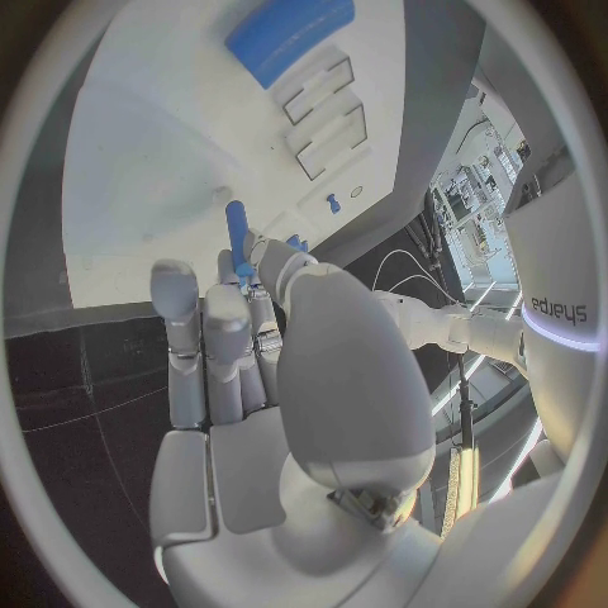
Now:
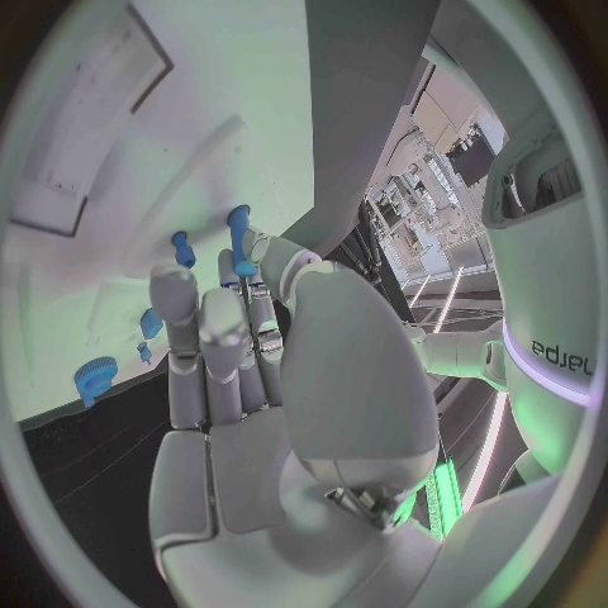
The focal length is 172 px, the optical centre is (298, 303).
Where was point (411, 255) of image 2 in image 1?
[477, 255]
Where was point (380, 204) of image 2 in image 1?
[449, 194]
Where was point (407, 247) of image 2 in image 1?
[473, 246]
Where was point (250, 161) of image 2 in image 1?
[365, 165]
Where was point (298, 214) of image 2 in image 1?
[380, 196]
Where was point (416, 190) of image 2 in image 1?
[486, 185]
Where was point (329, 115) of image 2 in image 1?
[405, 141]
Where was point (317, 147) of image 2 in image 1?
[397, 157]
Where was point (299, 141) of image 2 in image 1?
[388, 155]
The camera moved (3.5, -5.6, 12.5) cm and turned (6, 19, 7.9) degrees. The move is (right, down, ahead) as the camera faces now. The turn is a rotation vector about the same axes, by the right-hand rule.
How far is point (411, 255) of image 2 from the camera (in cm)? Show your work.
Match in image 1: (477, 255)
Lens distortion: too large to triangulate
Estimated depth ≈ 335.0 cm
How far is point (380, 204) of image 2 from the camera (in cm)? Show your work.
Match in image 1: (449, 194)
Lens distortion: too large to triangulate
Estimated depth ≈ 341.7 cm
